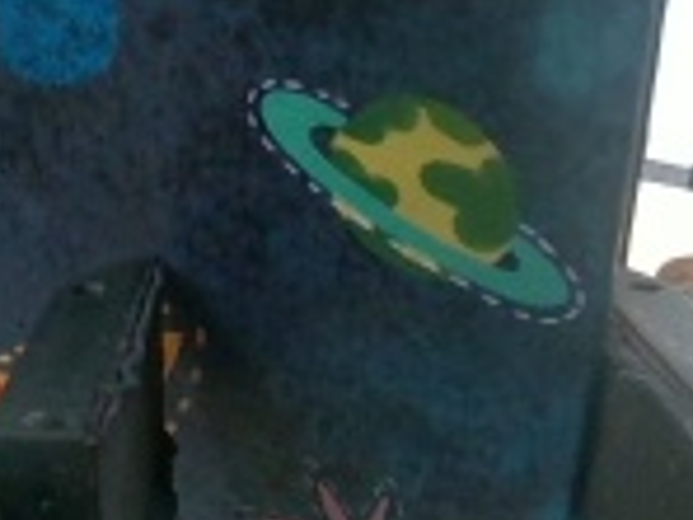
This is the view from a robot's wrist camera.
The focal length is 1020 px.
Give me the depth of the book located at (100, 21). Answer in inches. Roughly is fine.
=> The camera sees the book located at (100, 21) at a depth of 3in.
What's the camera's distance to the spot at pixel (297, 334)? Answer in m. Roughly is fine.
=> Seen from the camera, the spot at pixel (297, 334) lies at a depth of 0.09m.
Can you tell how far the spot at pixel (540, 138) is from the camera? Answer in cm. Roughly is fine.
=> In camera coordinates, the spot at pixel (540, 138) has a depth of 8cm.
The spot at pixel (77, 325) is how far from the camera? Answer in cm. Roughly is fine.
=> The spot at pixel (77, 325) appears at a camera distance of 8cm.
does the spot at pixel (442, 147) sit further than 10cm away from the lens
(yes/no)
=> No.
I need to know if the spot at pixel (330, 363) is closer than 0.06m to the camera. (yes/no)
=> No.
